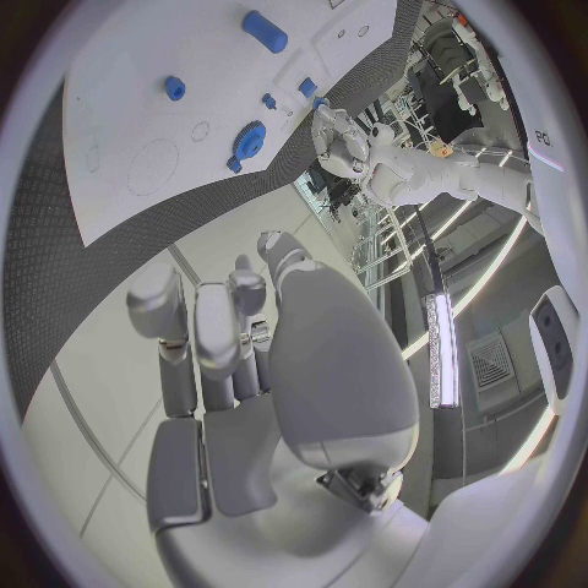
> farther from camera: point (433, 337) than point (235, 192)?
yes
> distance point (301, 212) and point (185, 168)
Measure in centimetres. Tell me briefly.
My estimate is 106.0 cm.
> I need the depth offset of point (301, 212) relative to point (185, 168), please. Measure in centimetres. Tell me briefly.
About 97.7 cm further away.
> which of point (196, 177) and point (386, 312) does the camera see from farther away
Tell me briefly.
Point (386, 312) is farther.
